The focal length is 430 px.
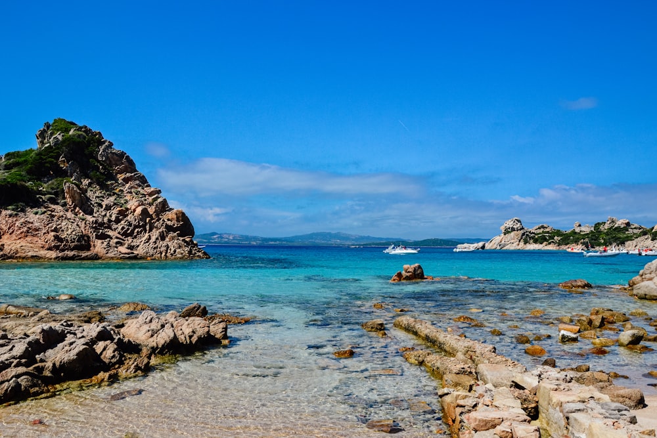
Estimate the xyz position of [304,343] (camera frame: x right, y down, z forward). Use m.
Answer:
(-0.81, 4.22, 14.64)

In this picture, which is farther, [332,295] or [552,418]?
[332,295]

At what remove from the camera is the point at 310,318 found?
19.3m

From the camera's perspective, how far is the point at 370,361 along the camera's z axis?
12391mm

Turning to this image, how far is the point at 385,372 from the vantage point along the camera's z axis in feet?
37.3

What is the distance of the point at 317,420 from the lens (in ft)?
27.5

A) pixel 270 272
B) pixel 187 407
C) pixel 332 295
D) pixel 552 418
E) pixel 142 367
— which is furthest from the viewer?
pixel 270 272

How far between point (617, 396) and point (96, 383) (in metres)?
11.1

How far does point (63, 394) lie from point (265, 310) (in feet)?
40.2

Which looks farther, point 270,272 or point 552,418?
point 270,272

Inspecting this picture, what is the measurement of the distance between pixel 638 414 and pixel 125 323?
15574mm

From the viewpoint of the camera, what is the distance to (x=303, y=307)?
74.4 ft

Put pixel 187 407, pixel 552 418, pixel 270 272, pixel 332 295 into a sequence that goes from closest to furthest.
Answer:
pixel 552 418, pixel 187 407, pixel 332 295, pixel 270 272

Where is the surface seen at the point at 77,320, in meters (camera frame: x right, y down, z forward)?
(-9.66, 3.91, 16.56)

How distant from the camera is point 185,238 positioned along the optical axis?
72.5 meters

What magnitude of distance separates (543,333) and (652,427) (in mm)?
9939

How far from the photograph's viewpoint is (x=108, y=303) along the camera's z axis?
23.2 m

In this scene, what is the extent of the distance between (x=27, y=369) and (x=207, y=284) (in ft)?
81.1

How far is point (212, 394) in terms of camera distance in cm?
965

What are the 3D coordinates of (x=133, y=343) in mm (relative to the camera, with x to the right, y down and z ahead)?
(-5519, 3536, 12211)

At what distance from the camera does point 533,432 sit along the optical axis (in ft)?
21.7

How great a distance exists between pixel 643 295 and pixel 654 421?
2457cm

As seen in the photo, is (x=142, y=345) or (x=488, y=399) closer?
(x=488, y=399)
